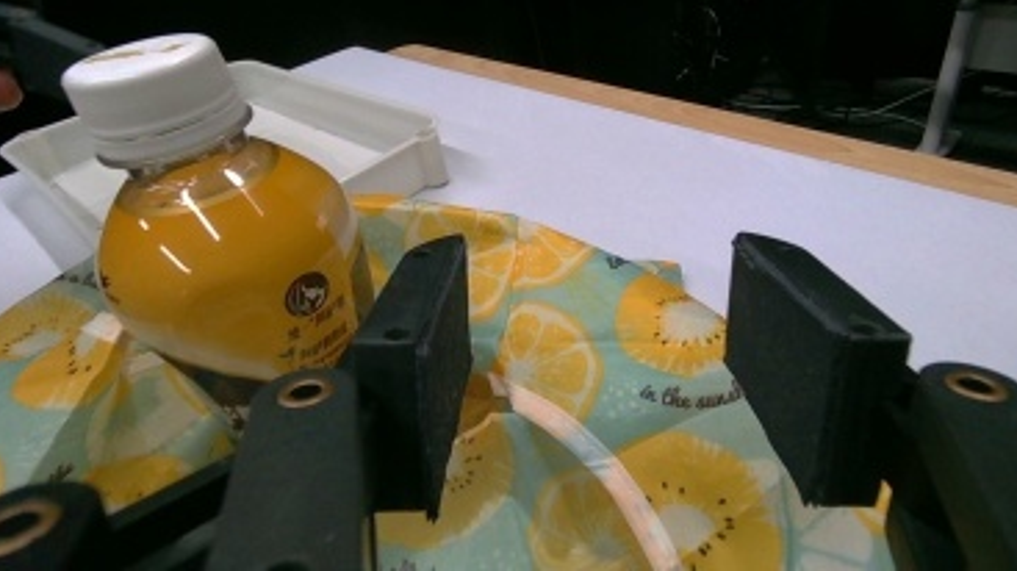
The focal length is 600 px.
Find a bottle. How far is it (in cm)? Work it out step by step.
Location: (231, 270)
Edges: (107, 298), (279, 146)
Size in pixels = sqrt((279 - 107)^2 + (298 - 146)^2) = 230 px
Physical size ≈ 5.0 cm
Distance from the camera = focal length * physical size / size in pixels = 600 * 5.0 / 230 = 13.0 cm
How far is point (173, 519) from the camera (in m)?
0.062
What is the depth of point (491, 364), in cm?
18.1
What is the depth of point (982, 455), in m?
0.055
